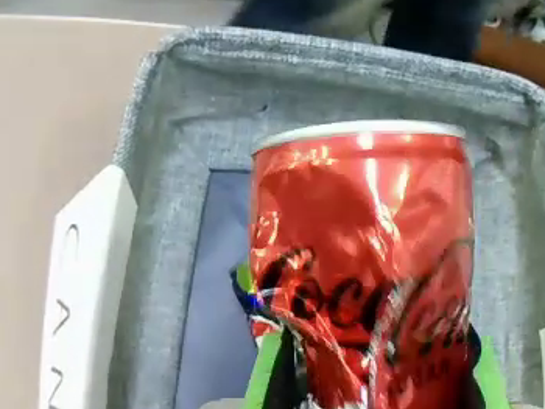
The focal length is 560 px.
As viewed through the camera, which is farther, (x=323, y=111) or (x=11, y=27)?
(x=11, y=27)

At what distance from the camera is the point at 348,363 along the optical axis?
0.387 feet

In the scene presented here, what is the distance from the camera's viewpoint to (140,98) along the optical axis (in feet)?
0.886

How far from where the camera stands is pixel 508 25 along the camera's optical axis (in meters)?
1.554

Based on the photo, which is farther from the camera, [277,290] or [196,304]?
[196,304]

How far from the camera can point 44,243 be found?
1.106 feet

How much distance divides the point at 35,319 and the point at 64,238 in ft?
0.262

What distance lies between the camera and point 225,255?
33.3 centimetres

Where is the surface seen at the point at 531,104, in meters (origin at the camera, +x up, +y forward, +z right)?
(0.057, 0.288, 0.143)

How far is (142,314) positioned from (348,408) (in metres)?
0.206

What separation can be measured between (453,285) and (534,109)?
0.211 meters

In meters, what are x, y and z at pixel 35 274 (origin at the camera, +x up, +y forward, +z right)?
(-0.042, 0.328, -0.148)

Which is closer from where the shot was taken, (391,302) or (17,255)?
(391,302)

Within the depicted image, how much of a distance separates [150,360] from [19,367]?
0.085 metres

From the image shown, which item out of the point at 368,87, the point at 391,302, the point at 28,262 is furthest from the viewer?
the point at 28,262

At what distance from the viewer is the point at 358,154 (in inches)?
4.52

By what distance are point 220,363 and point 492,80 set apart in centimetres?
21.7

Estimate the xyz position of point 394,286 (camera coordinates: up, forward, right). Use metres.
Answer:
(-0.017, 0.115, 0.025)

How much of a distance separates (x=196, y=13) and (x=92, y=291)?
1.408m

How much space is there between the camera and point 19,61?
39.1cm

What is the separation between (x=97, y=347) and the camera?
0.228 meters

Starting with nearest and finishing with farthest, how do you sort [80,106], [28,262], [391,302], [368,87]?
[391,302]
[368,87]
[28,262]
[80,106]

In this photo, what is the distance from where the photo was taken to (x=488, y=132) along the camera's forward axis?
314 mm
